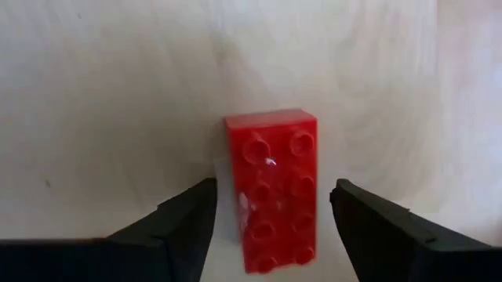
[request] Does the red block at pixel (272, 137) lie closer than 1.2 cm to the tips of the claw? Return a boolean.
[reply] False
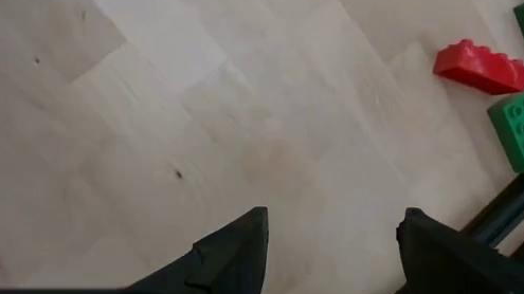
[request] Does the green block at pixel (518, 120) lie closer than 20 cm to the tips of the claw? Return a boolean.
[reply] False
